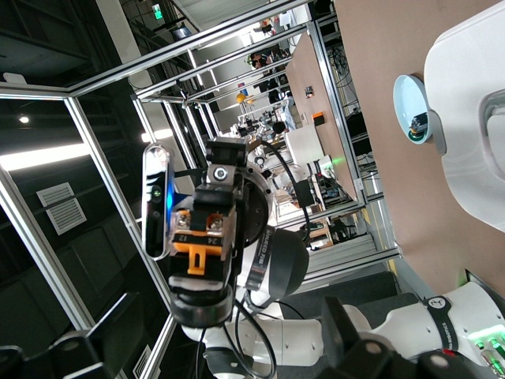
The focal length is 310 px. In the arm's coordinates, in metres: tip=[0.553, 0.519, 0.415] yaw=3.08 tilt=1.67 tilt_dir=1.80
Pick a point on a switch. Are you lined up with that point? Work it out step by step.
Switch: at (201, 253)
Spot straight below the gripper: (235, 301)
Gap right in the picture ≈ -0.045 m
Gap up in the picture ≈ 0.014 m
Picture right, in the arm's axes = (cos(yaw), sin(yaw)) = (cos(3.08), sin(3.08)) = (-0.998, 0.062)
Picture up, in the arm's axes = (-sin(yaw), cos(yaw)) = (-0.062, -0.998)
Move = gap right * picture right + gap up * picture up = -0.045 * (-0.998, 0.062) + 0.014 * (-0.062, -0.998) = (0.044, -0.017) m
Target = tip + move = (0.553, 0.519) + (0.044, -0.017) = (0.597, 0.502) m
Length of the move = sqrt(0.044^2 + (-0.017)^2) = 0.047 m
Lined up (within 0.02 m)? 0.047 >= 0.02, so no
